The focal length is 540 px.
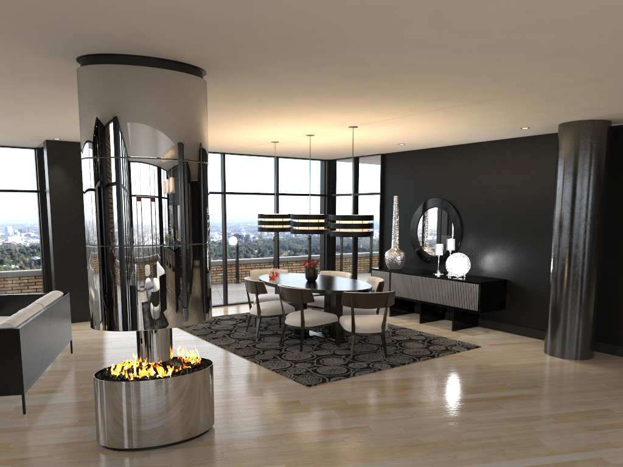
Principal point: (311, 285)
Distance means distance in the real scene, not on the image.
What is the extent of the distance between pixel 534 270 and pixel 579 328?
127 cm

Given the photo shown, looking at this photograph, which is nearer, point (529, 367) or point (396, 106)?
point (396, 106)

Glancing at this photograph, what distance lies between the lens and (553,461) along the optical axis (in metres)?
3.75

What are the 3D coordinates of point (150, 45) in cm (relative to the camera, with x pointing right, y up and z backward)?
(-99, 148, -331)

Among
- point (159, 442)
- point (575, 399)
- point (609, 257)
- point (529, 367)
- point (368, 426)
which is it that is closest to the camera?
point (159, 442)

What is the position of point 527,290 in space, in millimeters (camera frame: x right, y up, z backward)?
(2981, -83, -7423)

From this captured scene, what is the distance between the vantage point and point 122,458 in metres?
3.78

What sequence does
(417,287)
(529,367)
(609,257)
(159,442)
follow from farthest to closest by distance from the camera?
(417,287) > (609,257) > (529,367) > (159,442)

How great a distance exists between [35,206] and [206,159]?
628 cm

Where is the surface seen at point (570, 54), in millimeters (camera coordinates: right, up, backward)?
(1677, 1491, -3471)

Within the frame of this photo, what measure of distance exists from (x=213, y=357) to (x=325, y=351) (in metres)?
1.35

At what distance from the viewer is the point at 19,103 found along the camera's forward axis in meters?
5.11

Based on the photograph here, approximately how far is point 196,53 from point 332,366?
3.58 meters

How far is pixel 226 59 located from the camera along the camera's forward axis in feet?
11.9

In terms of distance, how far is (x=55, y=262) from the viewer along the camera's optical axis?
26.3 feet

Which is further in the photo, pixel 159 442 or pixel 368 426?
pixel 368 426

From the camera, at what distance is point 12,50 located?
3418mm

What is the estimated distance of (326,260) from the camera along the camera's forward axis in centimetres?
1090

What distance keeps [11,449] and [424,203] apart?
682 cm

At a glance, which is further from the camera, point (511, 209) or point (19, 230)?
point (19, 230)

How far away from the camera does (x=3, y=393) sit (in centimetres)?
452

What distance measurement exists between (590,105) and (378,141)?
3220 millimetres

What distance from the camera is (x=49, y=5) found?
105 inches
